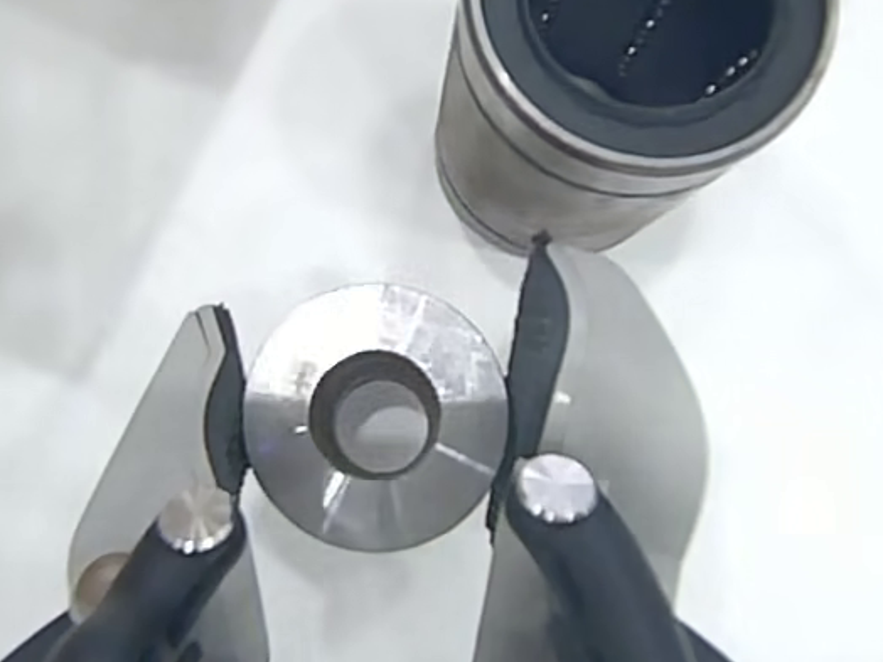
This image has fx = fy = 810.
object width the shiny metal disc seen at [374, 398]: 36 mm
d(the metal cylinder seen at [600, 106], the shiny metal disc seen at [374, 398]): 50 mm
